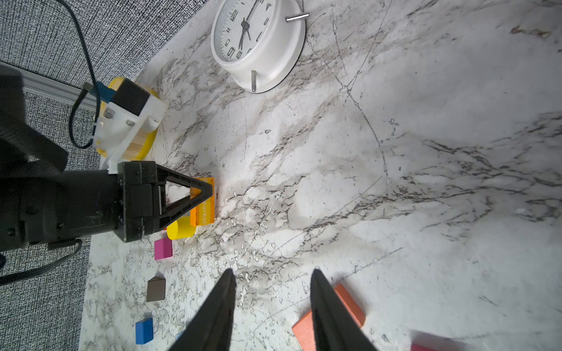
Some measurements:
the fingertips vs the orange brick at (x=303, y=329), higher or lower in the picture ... higher
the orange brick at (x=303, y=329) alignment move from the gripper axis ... right 2.8 cm / down 11.0 cm
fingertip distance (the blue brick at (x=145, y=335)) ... 36.9 cm
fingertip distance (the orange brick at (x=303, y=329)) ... 11.8 cm
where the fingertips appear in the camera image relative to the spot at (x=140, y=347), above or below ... above
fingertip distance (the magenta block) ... 29.8 cm
